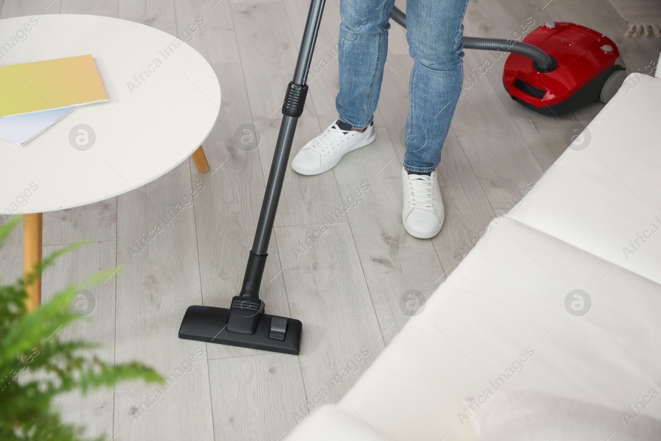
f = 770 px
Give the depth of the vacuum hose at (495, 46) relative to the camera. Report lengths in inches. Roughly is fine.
Depth: 93 inches.

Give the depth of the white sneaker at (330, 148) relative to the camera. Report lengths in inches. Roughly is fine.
Depth: 91 inches.

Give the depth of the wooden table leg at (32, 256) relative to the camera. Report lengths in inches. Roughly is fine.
Depth: 69 inches.

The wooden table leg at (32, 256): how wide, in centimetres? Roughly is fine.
Something like 4 centimetres.

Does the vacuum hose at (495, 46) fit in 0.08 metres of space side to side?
Yep

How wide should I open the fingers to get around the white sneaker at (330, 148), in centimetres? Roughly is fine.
My estimate is 11 centimetres.

